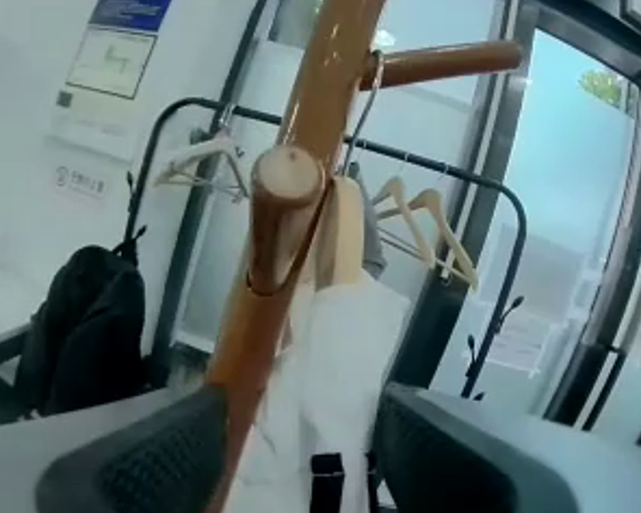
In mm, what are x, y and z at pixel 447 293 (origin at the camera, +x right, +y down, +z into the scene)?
(470, 141, 1186)

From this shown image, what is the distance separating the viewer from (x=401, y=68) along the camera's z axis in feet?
0.467

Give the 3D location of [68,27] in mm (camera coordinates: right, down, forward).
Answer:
(-855, -761, 773)

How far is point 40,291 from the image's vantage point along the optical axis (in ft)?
3.059

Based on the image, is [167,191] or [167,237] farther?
[167,237]

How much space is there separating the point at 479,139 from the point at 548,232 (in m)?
0.479

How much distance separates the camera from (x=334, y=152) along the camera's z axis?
146mm

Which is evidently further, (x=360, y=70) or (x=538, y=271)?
(x=538, y=271)

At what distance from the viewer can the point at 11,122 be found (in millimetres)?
832

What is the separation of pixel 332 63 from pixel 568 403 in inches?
67.16

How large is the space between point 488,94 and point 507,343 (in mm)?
961

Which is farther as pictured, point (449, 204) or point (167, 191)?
point (449, 204)

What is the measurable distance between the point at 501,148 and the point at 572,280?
0.627 metres

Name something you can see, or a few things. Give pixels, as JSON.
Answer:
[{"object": "wooden peg", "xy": [263, 243]}]

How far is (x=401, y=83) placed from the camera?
147mm

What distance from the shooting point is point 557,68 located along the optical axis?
1.059 metres

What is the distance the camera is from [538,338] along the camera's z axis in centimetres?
121.5

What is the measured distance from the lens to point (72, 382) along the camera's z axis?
26.93 inches
